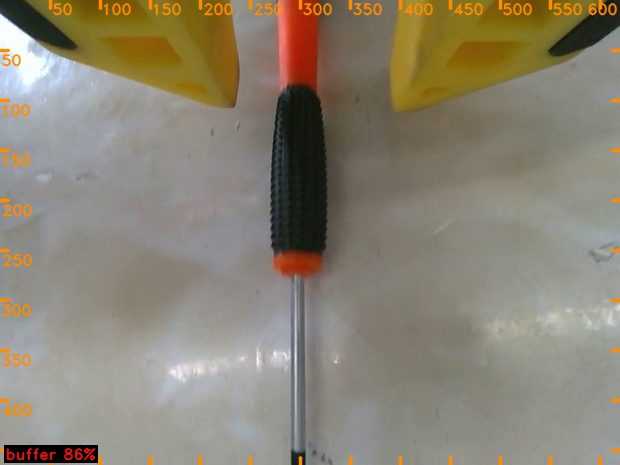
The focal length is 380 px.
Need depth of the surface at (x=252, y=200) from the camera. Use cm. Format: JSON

{"value_cm": 10.0}

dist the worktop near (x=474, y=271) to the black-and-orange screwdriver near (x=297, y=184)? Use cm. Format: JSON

{"value_cm": 4.3}

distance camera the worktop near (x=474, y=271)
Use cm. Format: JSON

{"value_cm": 8.2}

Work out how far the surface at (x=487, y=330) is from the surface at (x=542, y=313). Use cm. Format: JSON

{"value_cm": 1.1}

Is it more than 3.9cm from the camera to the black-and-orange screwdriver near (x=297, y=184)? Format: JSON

{"value": true}

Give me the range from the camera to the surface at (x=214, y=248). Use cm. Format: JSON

{"value_cm": 9.8}

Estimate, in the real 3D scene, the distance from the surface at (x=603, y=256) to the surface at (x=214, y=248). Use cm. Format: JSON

{"value_cm": 8.8}

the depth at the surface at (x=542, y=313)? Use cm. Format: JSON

{"value_cm": 7.7}

